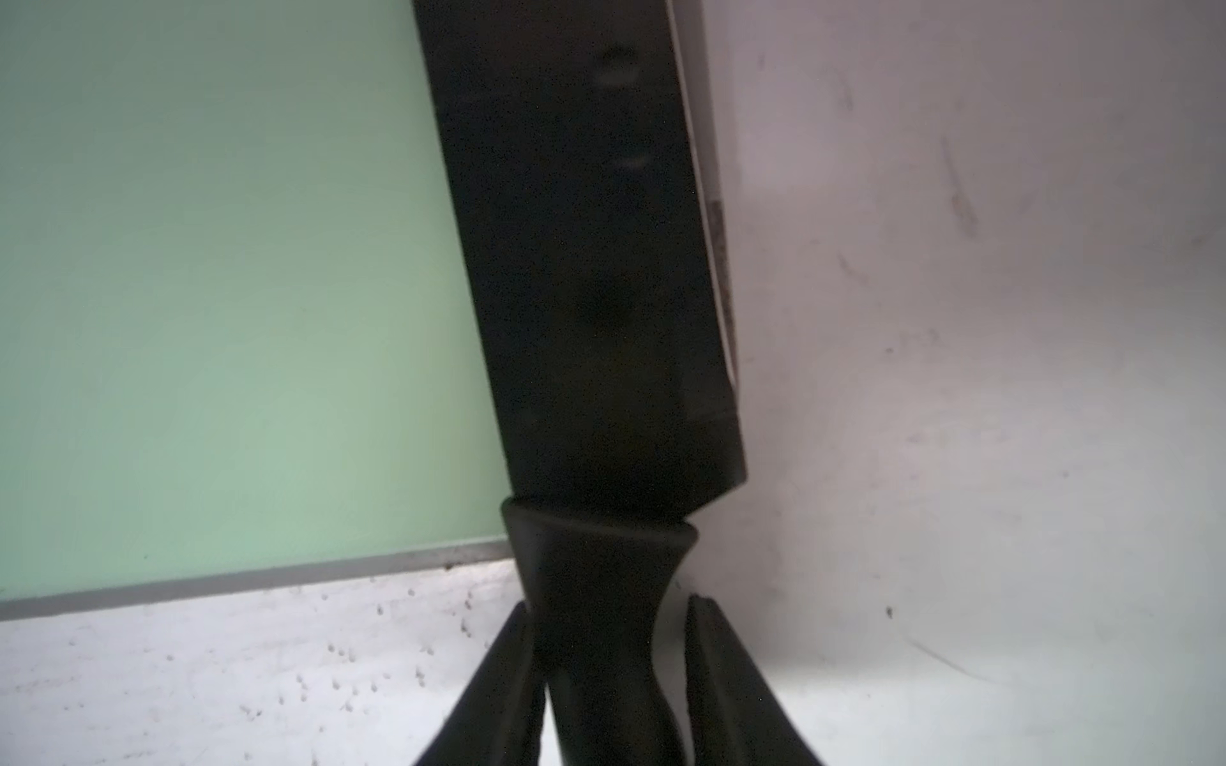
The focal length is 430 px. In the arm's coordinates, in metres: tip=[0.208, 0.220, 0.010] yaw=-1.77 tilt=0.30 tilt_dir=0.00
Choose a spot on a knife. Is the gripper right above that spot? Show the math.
Knife: at (583, 265)
Going straight down, the gripper lands at: (613, 625)
Offset right in the image ≈ -0.005 m
Offset up in the image ≈ 0.071 m
Image right, in the arm's axes = (cos(yaw), sin(yaw)) = (cos(-1.77), sin(-1.77)) = (-0.198, -0.980)
Image up, in the arm's axes = (-sin(yaw), cos(yaw)) = (0.980, -0.198)
Move = offset right × image right + offset up × image up = -0.005 × (-0.198, -0.980) + 0.071 × (0.980, -0.198) = (0.071, -0.009) m
Target = tip + move = (0.208, 0.220) + (0.071, -0.009) = (0.279, 0.211) m
Length of the move = √(0.071² + (-0.009)²) = 0.072 m
Lined up (within 0.02 m)? 0.072 ≥ 0.02, so no
